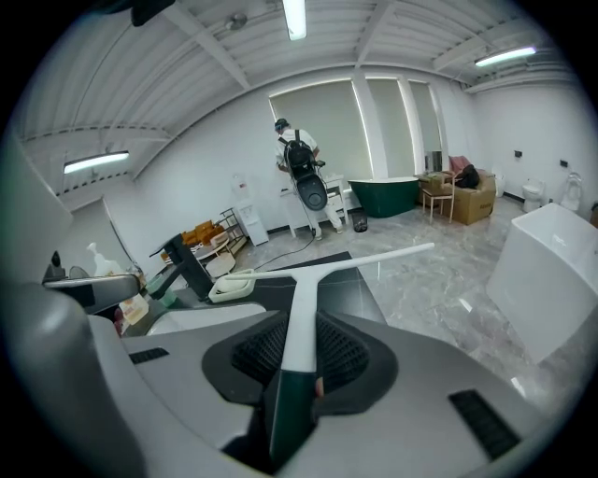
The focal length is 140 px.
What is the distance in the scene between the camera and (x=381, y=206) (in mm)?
2229

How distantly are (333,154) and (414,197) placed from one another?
1.76 metres

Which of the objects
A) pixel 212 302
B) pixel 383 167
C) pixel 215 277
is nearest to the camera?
pixel 212 302

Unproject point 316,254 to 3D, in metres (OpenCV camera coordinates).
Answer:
(0.168, 0.186, 1.938)

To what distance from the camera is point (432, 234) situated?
59.79 inches

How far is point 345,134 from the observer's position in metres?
2.33

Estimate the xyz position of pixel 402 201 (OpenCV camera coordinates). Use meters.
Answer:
(1.740, -0.708, 2.173)

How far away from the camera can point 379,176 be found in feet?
8.52

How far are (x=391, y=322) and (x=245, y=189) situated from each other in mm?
2804

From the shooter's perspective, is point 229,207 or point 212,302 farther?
point 229,207

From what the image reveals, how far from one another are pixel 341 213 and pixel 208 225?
2813mm

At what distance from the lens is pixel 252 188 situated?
272.4 centimetres

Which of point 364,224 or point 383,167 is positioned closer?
point 364,224

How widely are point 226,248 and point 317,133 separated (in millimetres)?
2756

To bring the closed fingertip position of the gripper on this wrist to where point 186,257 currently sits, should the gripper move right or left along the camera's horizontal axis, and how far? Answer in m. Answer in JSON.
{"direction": "left", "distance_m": 0.300}

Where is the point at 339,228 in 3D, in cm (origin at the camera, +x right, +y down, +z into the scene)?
(56.7, -20.3, 221.6)

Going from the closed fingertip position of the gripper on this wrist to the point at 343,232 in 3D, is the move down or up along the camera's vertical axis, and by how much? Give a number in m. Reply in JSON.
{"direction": "up", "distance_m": 0.183}

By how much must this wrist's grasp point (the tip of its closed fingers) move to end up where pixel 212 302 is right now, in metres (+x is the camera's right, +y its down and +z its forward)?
(-0.248, 0.118, 0.230)

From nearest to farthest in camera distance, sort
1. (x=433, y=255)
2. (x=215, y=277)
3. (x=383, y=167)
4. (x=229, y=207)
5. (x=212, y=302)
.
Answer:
(x=212, y=302) < (x=433, y=255) < (x=215, y=277) < (x=383, y=167) < (x=229, y=207)

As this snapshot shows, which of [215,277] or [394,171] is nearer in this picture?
[215,277]

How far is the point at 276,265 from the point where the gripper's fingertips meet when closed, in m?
1.93

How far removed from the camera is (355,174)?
2.69 m

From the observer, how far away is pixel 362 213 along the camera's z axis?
2699 mm

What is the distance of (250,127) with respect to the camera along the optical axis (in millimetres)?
2194

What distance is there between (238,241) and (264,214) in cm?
81.0

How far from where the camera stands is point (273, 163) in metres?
2.53

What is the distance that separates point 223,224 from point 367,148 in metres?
3.52
